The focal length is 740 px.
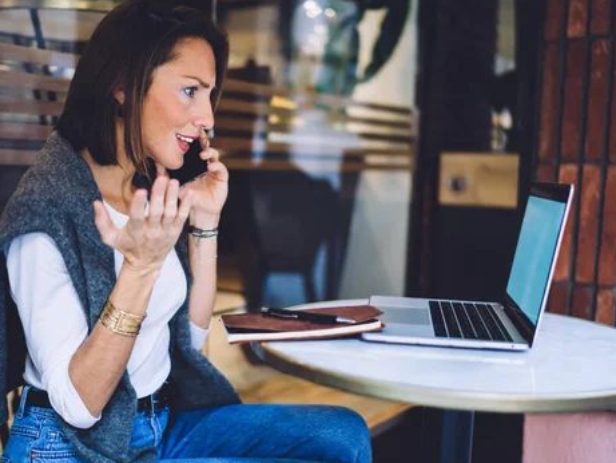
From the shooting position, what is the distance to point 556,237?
1137 mm

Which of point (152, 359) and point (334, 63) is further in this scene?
point (334, 63)

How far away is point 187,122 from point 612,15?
1271 millimetres

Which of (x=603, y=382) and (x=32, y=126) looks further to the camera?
(x=32, y=126)

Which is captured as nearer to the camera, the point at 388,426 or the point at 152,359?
the point at 152,359

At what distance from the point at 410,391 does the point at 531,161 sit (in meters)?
1.32

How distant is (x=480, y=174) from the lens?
292 cm

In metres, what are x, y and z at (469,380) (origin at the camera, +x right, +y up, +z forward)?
(0.22, -0.20, 1.01)

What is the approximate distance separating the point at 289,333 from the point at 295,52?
2.48 m

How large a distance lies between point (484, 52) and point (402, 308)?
2.04m

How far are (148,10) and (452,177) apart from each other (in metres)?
1.98

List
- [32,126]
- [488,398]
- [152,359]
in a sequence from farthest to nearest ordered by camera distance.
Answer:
[32,126] > [152,359] > [488,398]

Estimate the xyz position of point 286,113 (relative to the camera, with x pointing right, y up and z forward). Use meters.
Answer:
(-0.09, 0.47, 2.98)

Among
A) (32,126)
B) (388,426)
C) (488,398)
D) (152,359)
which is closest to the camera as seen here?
(488,398)

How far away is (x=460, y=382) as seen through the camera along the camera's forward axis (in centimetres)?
100

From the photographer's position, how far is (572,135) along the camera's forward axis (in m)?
2.05

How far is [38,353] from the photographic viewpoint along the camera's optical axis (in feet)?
3.45

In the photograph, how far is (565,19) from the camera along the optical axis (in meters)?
2.06

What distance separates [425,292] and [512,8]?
1230 mm

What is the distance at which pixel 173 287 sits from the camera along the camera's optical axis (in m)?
1.32

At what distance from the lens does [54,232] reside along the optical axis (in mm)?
1080

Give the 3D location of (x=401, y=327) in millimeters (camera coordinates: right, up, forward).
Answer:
(160, -164, 1272)

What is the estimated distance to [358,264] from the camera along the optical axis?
11.7ft
